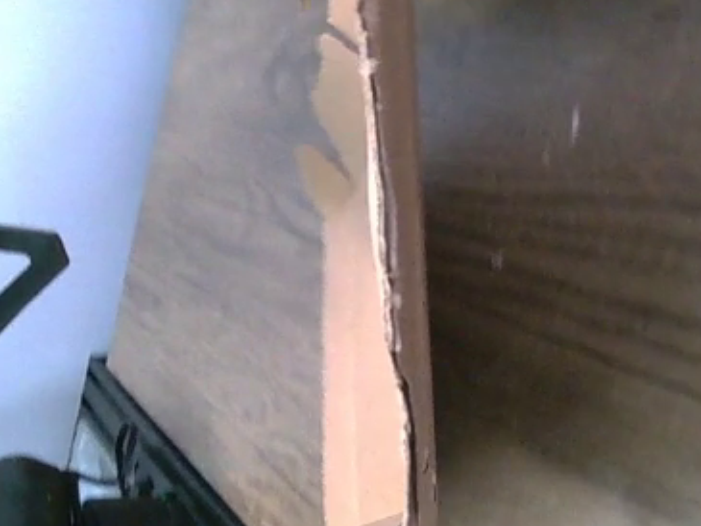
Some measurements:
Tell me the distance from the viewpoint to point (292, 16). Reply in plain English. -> From the lens, point (292, 16) is about 52.7 cm away.
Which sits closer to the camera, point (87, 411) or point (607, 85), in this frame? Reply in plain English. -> Of point (87, 411) and point (607, 85), the camera is closer to point (607, 85).
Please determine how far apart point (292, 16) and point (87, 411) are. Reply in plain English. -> Point (87, 411) lies at a distance from point (292, 16) of about 45.8 cm.
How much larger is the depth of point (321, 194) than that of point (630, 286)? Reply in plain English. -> Relative to the camera, point (321, 194) is deeper than point (630, 286) by 17.5 cm.
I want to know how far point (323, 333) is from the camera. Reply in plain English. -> Point (323, 333) lies at roughly 42.1 cm from the camera.
